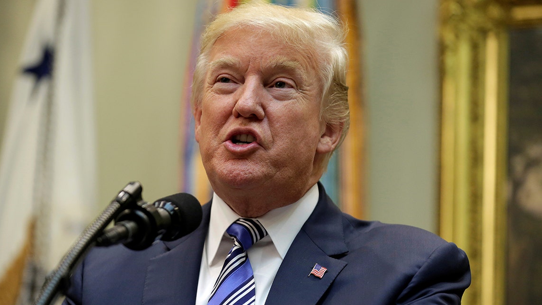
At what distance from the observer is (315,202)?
411 cm

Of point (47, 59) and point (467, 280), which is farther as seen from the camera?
point (47, 59)

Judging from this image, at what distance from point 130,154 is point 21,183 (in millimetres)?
1717

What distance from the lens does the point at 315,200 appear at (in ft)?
13.5

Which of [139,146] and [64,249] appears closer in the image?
[64,249]

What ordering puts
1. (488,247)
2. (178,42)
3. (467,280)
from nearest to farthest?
(467,280) → (488,247) → (178,42)

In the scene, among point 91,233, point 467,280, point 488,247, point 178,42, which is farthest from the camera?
point 178,42

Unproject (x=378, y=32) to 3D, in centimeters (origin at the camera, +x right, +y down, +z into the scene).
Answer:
(71, -79, 790)

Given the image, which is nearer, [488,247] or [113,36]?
[488,247]

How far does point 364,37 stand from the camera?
773cm

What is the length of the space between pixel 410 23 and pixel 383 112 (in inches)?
23.8

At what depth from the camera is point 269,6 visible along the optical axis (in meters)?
4.18

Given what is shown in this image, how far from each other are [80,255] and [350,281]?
1.38m

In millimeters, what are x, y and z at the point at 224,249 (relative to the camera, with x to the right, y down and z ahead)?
(-154, 319, 3926)

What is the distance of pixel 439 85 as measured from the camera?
24.3 ft

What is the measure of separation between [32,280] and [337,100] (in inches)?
144

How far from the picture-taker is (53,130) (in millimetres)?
7705

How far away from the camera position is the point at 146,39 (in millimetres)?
9193

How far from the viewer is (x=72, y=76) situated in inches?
310

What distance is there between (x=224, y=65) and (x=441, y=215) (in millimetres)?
3601

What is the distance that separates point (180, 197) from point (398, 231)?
112 centimetres

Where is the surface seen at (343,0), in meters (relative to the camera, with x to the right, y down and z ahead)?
(0.44, -0.93, 7.30)

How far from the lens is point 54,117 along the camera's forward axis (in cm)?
770
